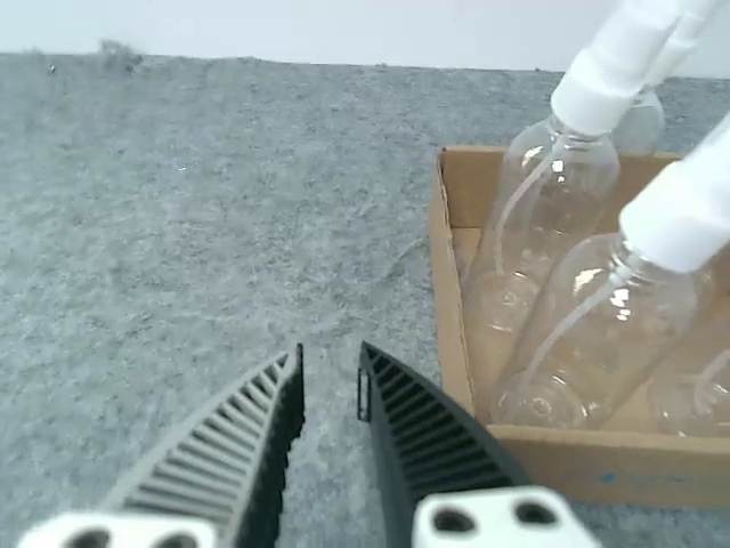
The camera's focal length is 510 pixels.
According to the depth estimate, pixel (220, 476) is 9 cm from the camera.
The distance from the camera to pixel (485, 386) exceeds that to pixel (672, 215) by 10 cm.
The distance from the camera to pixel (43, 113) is 30 cm.
